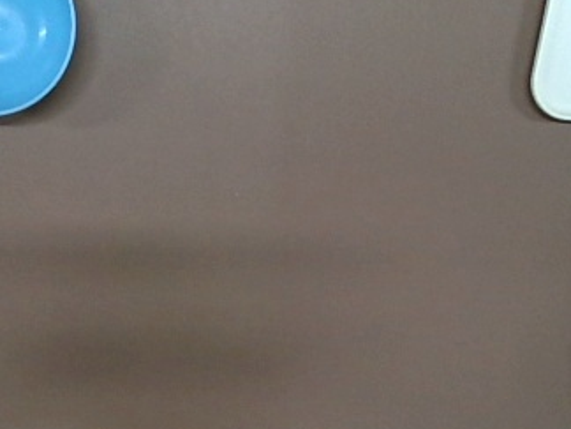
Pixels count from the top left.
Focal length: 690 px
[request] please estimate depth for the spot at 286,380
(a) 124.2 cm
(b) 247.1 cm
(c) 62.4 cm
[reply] (c)
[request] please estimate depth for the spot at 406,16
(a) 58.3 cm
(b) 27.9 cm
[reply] (a)
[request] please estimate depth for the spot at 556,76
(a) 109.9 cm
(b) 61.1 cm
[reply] (b)
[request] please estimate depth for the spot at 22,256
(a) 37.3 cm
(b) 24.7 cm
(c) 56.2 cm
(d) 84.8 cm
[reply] (c)
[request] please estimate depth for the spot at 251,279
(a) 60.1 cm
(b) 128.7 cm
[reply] (a)
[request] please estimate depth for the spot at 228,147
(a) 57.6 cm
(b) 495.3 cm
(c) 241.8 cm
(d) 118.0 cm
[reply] (a)
